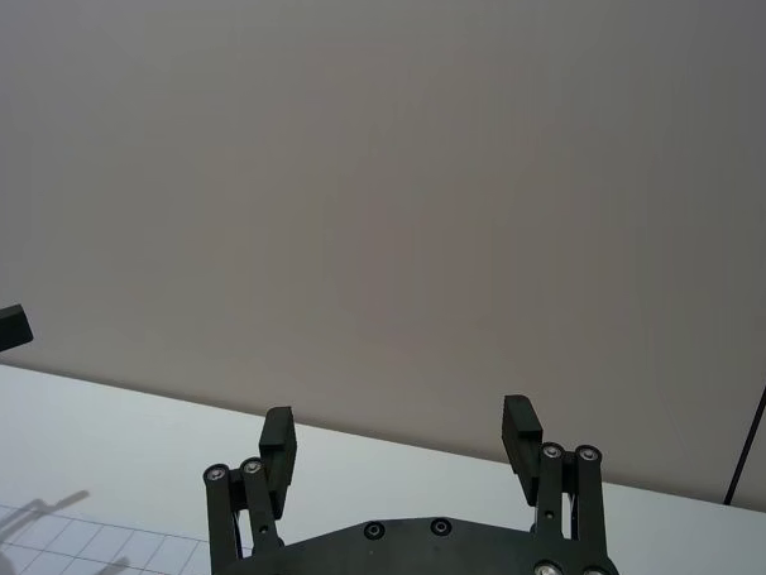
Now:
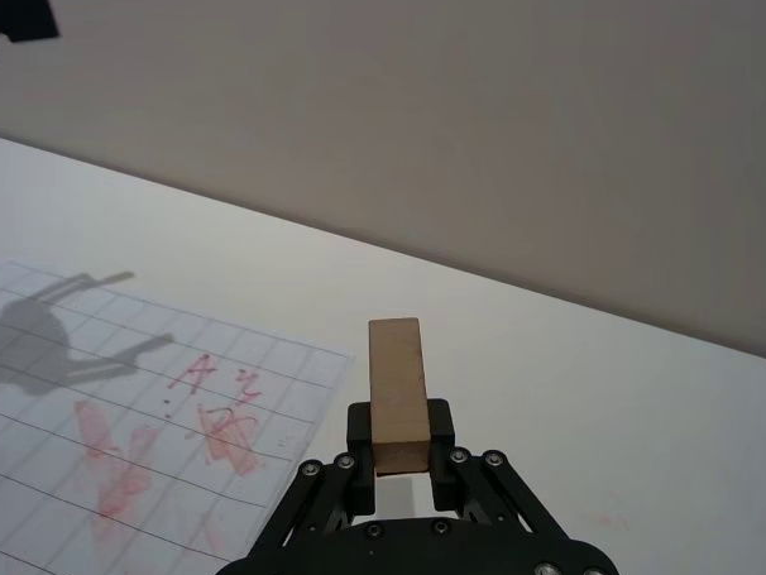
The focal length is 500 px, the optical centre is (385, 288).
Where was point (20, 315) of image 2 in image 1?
out of view
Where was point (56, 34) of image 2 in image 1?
[31, 339]
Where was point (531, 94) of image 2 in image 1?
[435, 300]
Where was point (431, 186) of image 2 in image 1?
[365, 376]
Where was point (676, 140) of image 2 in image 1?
[557, 329]
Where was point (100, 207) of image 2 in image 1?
[55, 423]
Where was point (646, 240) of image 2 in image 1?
[554, 407]
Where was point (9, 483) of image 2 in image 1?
out of view
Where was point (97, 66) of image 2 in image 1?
[57, 293]
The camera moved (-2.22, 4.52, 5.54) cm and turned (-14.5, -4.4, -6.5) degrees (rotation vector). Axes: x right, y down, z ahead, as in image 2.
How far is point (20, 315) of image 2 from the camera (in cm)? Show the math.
Match in image 1: out of view, so can't triangulate
Estimated depth ~ 35.5 cm
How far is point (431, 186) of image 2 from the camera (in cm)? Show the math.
Match in image 1: (365, 376)
Lens distortion: small
Corrected for the turn = (365, 376) rotated by (14.5, 4.4, 6.5) degrees = (401, 248)
Shift in y = 248 - 186 = 62 px
Pixels from centre = 248 - 288 = -40 px
Depth = (focal length * move down - pixels from centre * move ahead) / shift = (500 * 4.52 - (-40) * 5.54) / 62 = (2260 - (-221.6)) / 62 = 2481.6 / 62 = 40.0 cm
